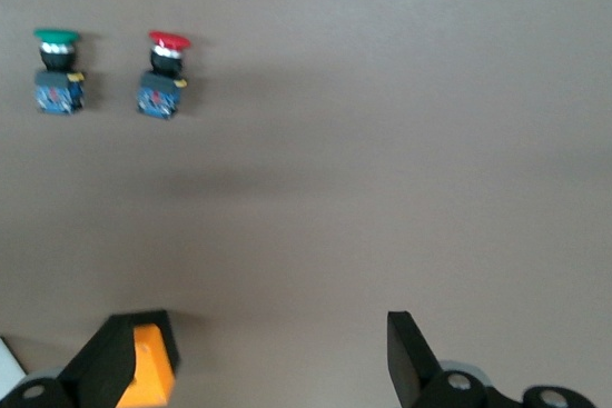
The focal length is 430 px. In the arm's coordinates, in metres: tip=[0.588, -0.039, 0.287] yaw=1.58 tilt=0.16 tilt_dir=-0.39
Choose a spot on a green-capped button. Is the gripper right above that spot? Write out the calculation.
Green-capped button: pixel (60, 37)
Spot straight below the gripper: (293, 148)
Error right in the picture ≈ -0.215 m
Error up in the picture ≈ 0.115 m
Picture right, in the arm's axes = (cos(yaw), sin(yaw)) = (cos(1.58), sin(1.58)) = (-0.009, 1.000)
Picture up, in the arm's axes = (-sin(yaw), cos(yaw)) = (-1.000, -0.009)
Move = error right * picture right + error up * picture up = -0.215 * (-0.009, 1.000) + 0.115 * (-1.000, -0.009) = (-0.113, -0.216) m
New position = tip + move = (0.588, -0.039) + (-0.113, -0.216) = (0.475, -0.255) m
Length of the move = sqrt((-0.113)^2 + (-0.216)^2) = 0.244 m
Lined up (within 0.02 m)? 0.244 >= 0.02, so no
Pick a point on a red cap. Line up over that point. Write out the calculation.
Red cap: pixel (177, 42)
Spot straight below the gripper: (293, 148)
Error right in the picture ≈ -0.105 m
Error up in the picture ≈ 0.107 m
Picture right, in the arm's axes = (cos(yaw), sin(yaw)) = (cos(1.58), sin(1.58)) = (-0.009, 1.000)
Picture up, in the arm's axes = (-sin(yaw), cos(yaw)) = (-1.000, -0.009)
Move = error right * picture right + error up * picture up = -0.105 * (-0.009, 1.000) + 0.107 * (-1.000, -0.009) = (-0.106, -0.106) m
New position = tip + move = (0.588, -0.039) + (-0.106, -0.106) = (0.482, -0.145) m
Length of the move = sqrt((-0.106)^2 + (-0.106)^2) = 0.150 m
Lined up before the move (within 0.02 m)? 0.150 >= 0.02, so no
